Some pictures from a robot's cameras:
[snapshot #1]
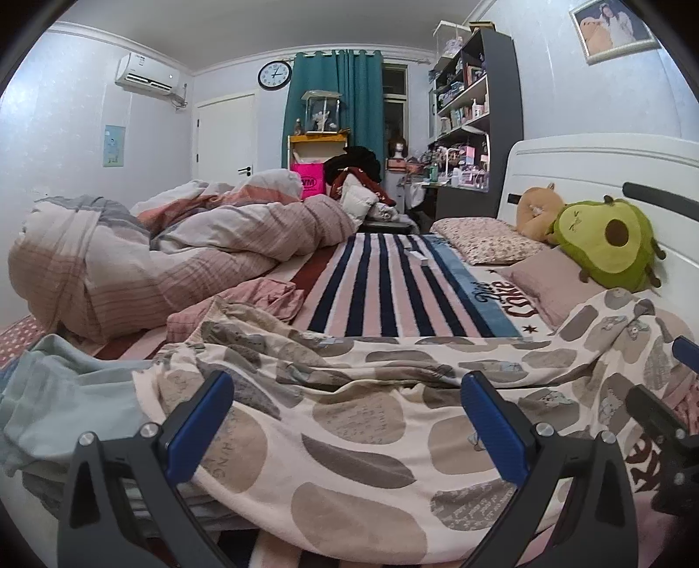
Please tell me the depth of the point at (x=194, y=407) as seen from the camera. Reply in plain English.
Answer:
The point at (x=194, y=407) lies at roughly 7.6 cm from the camera.
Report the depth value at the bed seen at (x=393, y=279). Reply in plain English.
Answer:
In this image, the depth of the bed seen at (x=393, y=279) is roughly 76.4 cm.
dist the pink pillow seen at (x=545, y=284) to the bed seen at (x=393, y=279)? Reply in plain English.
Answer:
Straight-line distance, the pink pillow seen at (x=545, y=284) to the bed seen at (x=393, y=279): 43.5 cm.
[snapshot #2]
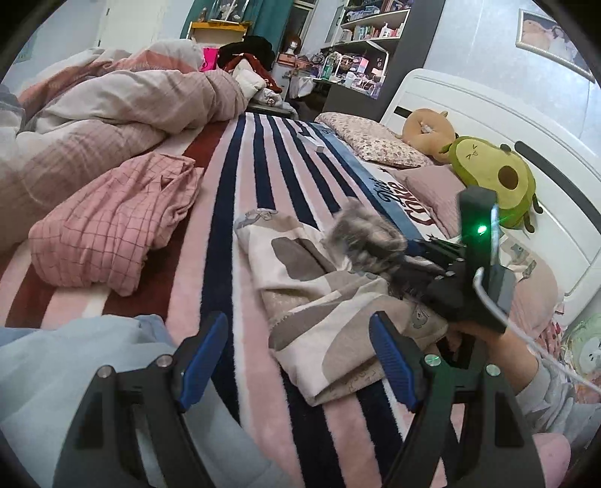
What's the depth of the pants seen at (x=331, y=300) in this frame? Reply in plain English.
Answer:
From where the picture was taken, the pants seen at (x=331, y=300) is about 19.6 cm away.
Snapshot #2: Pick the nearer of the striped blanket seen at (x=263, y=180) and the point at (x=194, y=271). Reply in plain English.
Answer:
The nearer to the camera, of the striped blanket seen at (x=263, y=180) and the point at (x=194, y=271), is the point at (x=194, y=271).
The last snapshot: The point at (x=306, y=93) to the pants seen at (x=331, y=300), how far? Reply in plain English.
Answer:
The point at (x=306, y=93) and the pants seen at (x=331, y=300) are 168.9 cm apart.
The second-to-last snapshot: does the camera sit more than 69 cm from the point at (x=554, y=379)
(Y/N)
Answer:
N.
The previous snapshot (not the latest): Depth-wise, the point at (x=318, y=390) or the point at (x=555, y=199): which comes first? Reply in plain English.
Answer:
Between the point at (x=318, y=390) and the point at (x=555, y=199), the lens is nearest to the point at (x=318, y=390).
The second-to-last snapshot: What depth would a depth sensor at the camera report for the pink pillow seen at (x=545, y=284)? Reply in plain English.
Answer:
The pink pillow seen at (x=545, y=284) appears at a camera distance of 55.5 cm.
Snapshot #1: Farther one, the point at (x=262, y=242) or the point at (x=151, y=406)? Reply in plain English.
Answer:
Of the point at (x=262, y=242) and the point at (x=151, y=406), the one sitting further away is the point at (x=262, y=242).
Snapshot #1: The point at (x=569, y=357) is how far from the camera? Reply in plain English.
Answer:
The distance between the lens and the point at (x=569, y=357) is 33.6 cm.
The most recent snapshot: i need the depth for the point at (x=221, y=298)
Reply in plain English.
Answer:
Measured from the camera, the point at (x=221, y=298) is 22.4 cm away.
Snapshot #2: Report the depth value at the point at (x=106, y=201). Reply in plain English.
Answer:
The point at (x=106, y=201) lies at roughly 18.1 cm from the camera.
